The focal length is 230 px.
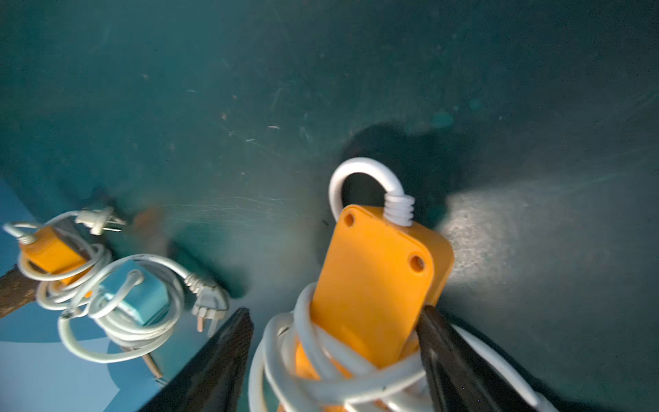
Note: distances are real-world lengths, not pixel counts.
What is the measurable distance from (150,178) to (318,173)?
7.69 inches

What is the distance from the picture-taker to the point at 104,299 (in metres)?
0.25

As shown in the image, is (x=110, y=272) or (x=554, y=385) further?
(x=110, y=272)

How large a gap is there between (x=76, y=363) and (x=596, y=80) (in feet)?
3.17

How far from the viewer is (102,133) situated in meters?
0.24

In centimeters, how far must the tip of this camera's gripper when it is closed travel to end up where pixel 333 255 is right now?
2.8

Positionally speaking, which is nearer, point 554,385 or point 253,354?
point 554,385

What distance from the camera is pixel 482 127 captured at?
0.10m

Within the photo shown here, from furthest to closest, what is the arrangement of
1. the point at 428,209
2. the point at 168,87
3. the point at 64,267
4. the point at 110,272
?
1. the point at 64,267
2. the point at 110,272
3. the point at 168,87
4. the point at 428,209

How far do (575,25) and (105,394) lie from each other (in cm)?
100.4

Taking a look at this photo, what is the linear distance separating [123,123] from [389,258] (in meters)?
0.27

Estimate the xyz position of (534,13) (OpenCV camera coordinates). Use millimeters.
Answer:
(71, -59, 80)

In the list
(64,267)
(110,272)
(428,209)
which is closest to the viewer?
(428,209)

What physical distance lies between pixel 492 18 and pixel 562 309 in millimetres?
129

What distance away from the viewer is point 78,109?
0.24 m

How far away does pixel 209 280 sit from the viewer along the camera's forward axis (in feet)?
0.87

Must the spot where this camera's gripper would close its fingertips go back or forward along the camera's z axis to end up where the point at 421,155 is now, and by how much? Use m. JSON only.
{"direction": "forward", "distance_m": 0.019}

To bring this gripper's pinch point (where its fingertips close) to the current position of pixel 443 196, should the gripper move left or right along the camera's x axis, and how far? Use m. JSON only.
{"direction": "right", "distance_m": 0.057}

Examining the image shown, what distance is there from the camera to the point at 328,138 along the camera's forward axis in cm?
13.2

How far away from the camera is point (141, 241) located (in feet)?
1.01

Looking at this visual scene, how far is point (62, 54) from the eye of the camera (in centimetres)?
21.4

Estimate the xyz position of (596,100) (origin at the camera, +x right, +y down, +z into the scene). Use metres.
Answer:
(0.095, -0.031, 0.081)

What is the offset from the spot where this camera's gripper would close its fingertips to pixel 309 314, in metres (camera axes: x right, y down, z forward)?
(-0.010, 0.003, 0.016)

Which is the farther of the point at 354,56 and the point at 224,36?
the point at 224,36

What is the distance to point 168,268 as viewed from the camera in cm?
27.8

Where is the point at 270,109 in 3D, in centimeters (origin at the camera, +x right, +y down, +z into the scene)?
(-3.6, -4.8, 14.1)

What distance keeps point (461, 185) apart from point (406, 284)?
0.179ft
